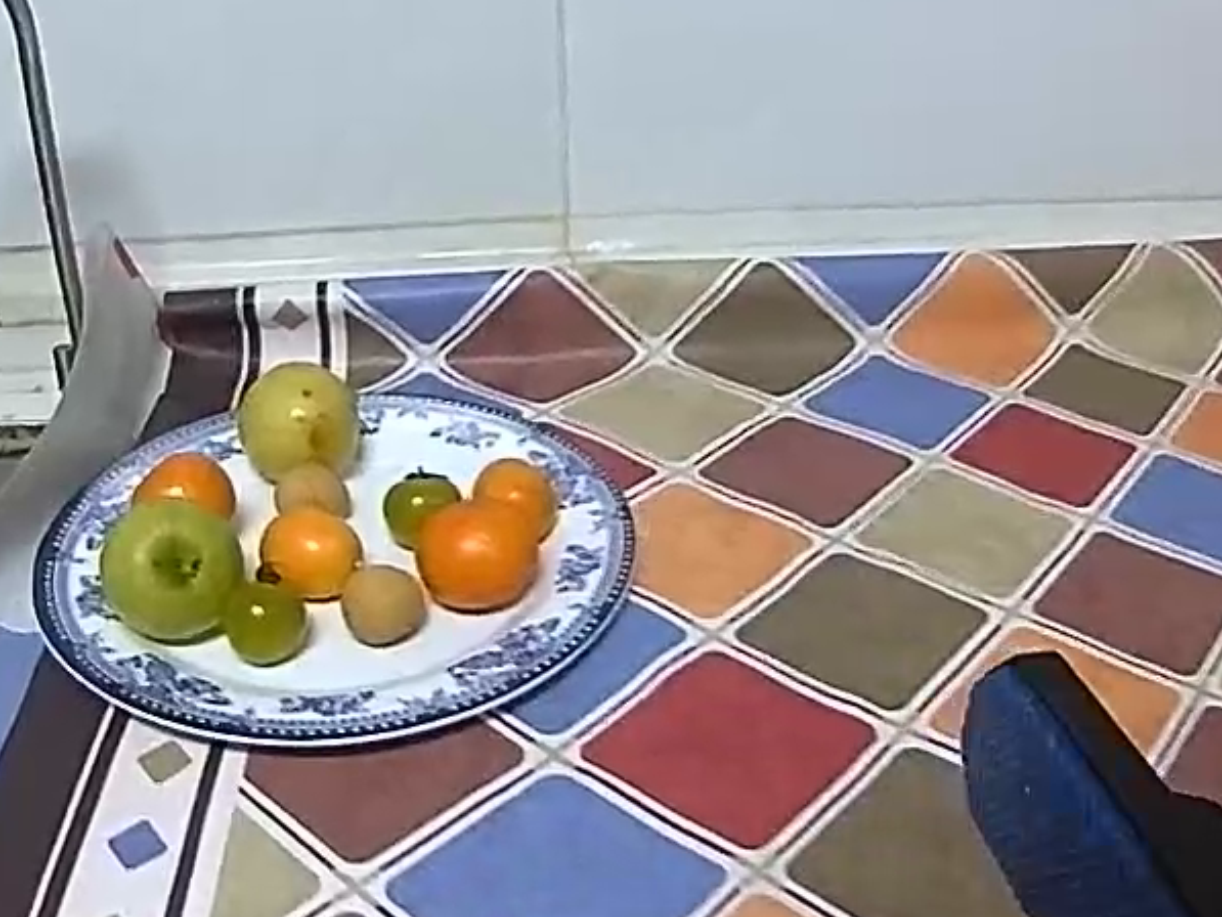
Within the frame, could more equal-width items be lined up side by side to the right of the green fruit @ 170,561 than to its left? yes
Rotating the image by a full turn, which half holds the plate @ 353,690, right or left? left
